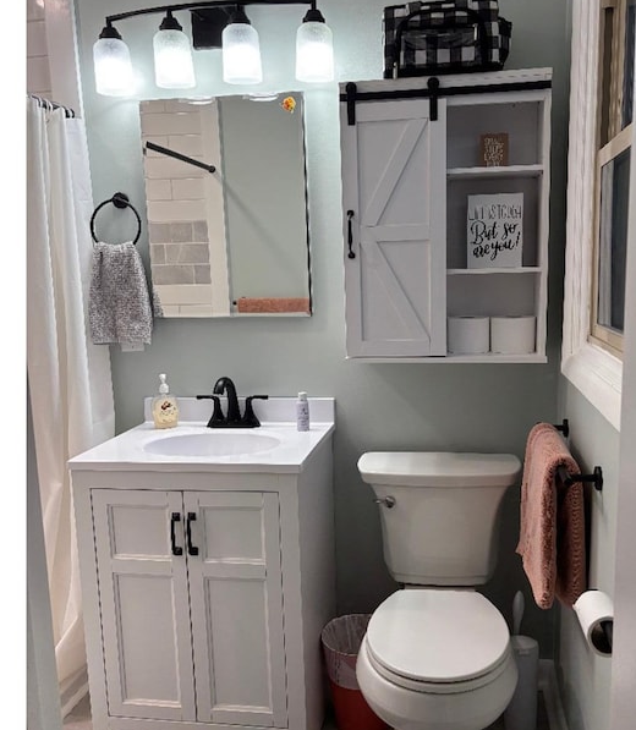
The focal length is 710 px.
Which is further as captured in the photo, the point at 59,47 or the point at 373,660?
the point at 59,47

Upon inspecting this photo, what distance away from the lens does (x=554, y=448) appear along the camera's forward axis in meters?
1.72

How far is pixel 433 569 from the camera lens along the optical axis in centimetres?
214

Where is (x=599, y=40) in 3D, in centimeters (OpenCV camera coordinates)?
(66, -76, 170)

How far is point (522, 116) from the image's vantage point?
212cm

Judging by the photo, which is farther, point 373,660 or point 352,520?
point 352,520

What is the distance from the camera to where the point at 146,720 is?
2054mm

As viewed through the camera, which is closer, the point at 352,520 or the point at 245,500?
the point at 245,500

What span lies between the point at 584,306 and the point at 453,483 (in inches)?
24.3

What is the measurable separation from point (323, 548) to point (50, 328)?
1.09m

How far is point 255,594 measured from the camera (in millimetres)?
1953

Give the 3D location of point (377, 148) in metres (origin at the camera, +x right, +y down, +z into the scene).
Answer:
(0.17, -0.61, 2.02)

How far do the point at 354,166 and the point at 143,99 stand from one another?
31.5 inches

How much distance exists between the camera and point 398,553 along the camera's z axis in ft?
7.08

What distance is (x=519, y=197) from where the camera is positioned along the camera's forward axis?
2081 mm

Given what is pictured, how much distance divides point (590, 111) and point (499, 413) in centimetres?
93

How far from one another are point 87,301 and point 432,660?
1.55 m

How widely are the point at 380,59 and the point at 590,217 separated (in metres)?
0.84

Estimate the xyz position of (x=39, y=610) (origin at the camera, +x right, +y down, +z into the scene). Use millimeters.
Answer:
(-272, 240, 691)

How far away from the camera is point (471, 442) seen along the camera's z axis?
2303mm

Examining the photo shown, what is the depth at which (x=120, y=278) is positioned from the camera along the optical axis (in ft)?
7.70
